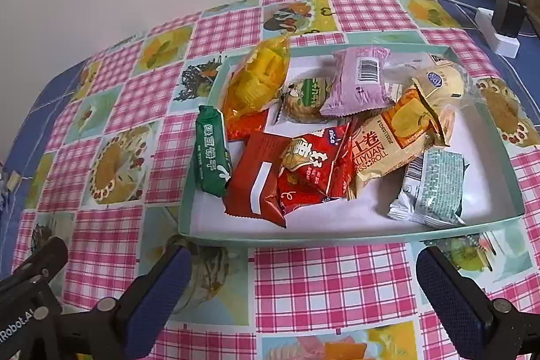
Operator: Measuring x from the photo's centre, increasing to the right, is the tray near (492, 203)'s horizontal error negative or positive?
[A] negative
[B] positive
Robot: B
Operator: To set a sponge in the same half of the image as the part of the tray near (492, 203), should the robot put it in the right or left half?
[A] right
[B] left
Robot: A
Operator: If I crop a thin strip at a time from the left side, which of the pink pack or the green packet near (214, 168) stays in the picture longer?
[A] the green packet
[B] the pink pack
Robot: B
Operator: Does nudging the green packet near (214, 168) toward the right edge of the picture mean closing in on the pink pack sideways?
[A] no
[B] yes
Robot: B
